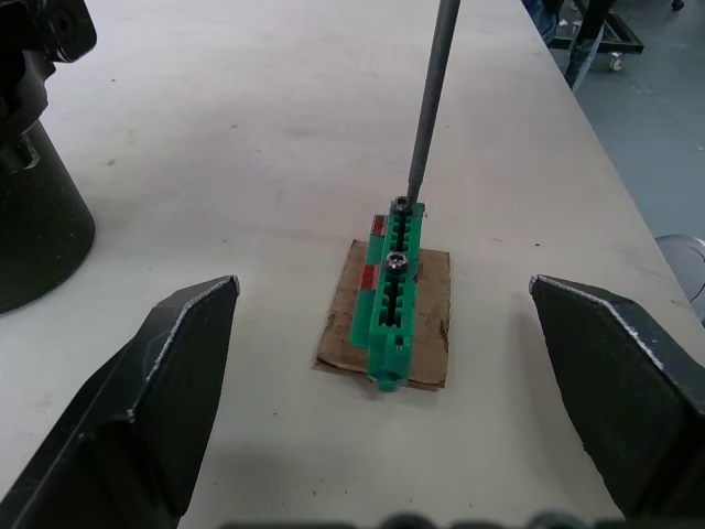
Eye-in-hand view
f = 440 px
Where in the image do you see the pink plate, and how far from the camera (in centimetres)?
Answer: not in the image
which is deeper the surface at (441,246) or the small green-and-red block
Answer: surface at (441,246)
